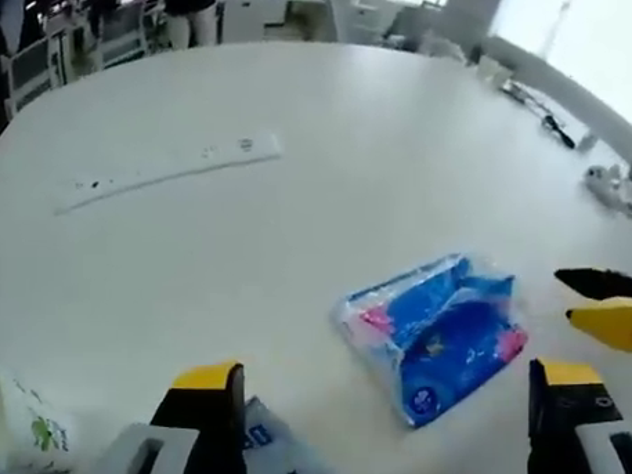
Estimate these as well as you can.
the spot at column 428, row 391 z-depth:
16.6 cm
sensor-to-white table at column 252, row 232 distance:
25.6 cm
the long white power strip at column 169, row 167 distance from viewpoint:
30.3 cm
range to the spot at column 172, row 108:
39.8 cm
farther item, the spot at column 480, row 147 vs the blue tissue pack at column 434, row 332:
the spot at column 480, row 147
